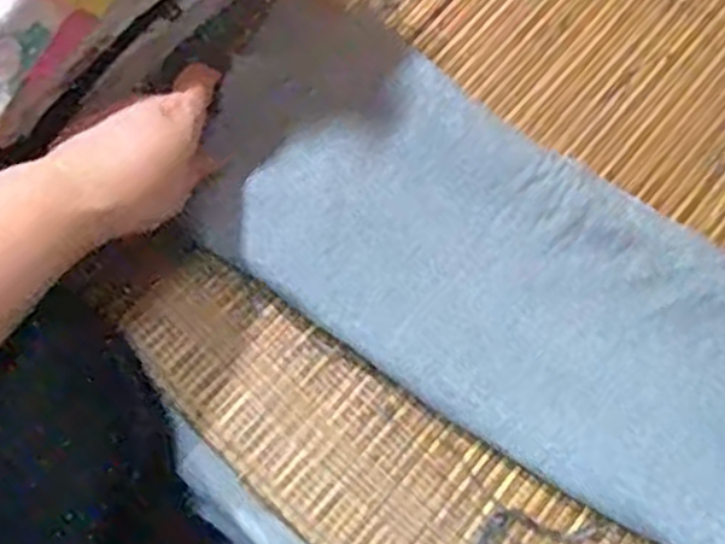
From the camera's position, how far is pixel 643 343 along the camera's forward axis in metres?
0.52

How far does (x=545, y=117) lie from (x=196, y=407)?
0.29 m

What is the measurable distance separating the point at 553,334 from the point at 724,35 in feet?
0.83

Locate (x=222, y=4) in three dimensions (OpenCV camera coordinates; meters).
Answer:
(-0.085, -0.164, 0.552)

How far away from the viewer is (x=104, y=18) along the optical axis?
45.6 cm

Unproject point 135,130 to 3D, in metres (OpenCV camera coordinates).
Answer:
(-0.113, -0.071, 0.455)

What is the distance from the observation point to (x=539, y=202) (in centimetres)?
53.9

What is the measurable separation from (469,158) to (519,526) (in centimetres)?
21.9

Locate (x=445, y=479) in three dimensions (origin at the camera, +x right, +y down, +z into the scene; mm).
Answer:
(47, 117, 497)

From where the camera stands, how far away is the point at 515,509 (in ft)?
1.62

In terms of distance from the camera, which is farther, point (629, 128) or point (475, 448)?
point (629, 128)

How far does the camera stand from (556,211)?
53.8 centimetres

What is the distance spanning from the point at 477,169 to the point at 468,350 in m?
0.11

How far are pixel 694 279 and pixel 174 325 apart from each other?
30.8 cm

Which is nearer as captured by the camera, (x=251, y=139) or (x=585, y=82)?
(x=251, y=139)

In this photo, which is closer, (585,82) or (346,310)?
(346,310)

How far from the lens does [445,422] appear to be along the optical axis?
1.674 feet

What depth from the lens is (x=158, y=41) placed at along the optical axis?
1.689 ft

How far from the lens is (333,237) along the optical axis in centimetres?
52.3

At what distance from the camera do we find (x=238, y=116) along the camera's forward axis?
0.54 meters

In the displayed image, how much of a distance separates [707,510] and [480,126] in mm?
260
